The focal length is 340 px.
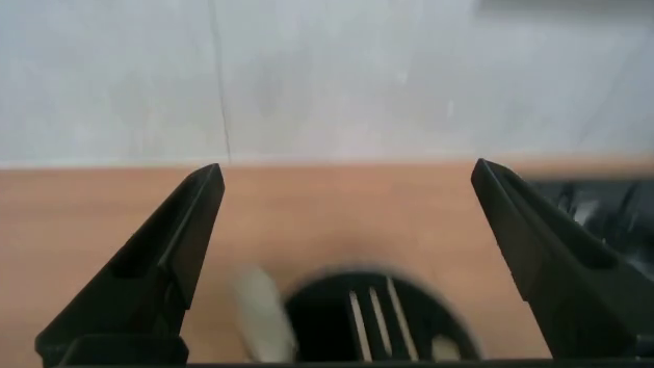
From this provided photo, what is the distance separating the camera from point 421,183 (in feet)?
2.173

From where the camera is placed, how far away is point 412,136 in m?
0.688

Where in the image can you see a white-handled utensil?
(264, 315)

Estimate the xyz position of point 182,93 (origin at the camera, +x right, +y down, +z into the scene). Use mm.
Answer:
(-242, -152, 560)

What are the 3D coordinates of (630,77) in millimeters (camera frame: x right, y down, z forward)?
(547, -192, 607)

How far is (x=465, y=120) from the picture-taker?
0.672 meters

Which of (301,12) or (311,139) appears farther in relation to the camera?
(311,139)

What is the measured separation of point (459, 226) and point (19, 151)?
0.774 metres

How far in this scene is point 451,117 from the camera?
67.2 centimetres

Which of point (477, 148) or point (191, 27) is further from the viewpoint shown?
point (477, 148)

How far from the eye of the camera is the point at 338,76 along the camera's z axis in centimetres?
58.7

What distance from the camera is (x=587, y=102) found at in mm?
644

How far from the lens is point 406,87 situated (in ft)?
2.046

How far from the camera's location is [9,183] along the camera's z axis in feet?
1.688

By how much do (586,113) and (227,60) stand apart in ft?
2.254

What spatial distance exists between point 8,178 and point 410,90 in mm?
687

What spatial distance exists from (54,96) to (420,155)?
2.175 ft

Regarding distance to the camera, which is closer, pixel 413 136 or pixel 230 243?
pixel 230 243
